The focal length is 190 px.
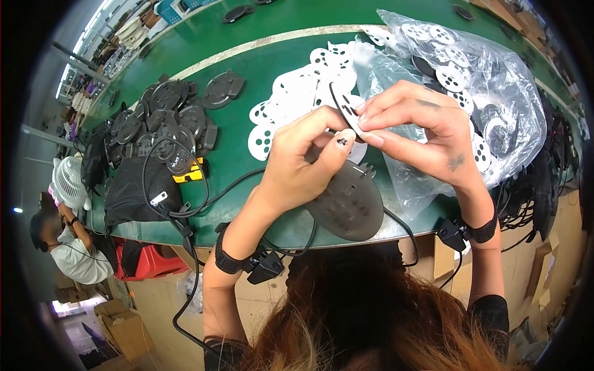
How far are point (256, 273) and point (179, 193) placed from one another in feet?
0.68

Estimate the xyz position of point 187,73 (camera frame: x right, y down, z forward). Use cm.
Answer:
(-29.9, -28.9, 34.7)

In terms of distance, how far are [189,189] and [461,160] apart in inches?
15.79

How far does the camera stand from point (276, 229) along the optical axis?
278 mm

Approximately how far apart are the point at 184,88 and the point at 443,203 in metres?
0.54

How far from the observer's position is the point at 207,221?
0.30 meters

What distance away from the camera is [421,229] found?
24.5 cm

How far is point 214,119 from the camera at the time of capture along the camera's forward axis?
0.31 m

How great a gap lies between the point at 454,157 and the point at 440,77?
252 mm

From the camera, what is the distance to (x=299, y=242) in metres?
0.27

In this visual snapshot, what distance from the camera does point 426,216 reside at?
245 millimetres

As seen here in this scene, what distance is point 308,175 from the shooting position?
0.481 ft

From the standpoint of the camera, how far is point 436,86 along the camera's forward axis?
0.25 m

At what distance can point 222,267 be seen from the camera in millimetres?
222

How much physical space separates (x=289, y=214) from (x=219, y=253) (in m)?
0.12

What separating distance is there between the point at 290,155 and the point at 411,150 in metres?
0.09

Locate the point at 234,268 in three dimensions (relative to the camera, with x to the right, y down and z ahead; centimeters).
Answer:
(-9.5, 10.7, 22.4)

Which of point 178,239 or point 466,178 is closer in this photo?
point 466,178

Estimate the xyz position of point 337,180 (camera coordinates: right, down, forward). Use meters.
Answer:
(0.029, -0.007, 0.166)
